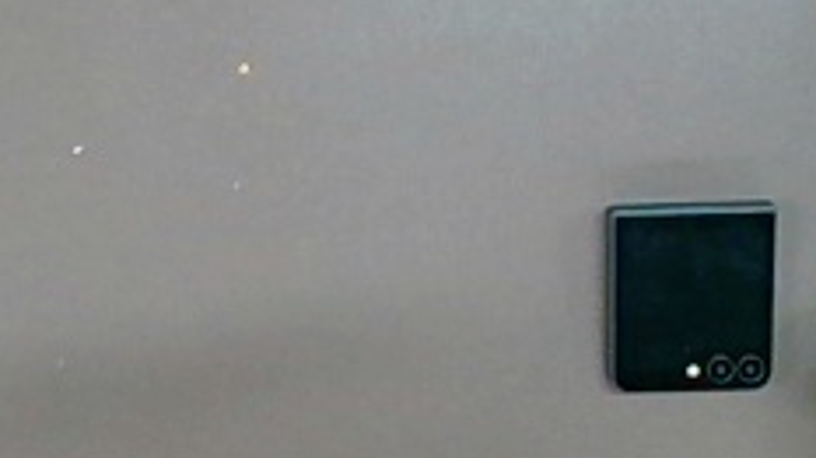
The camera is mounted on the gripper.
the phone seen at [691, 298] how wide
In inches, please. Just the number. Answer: 2.8
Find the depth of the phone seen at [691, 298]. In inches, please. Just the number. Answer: 23.6
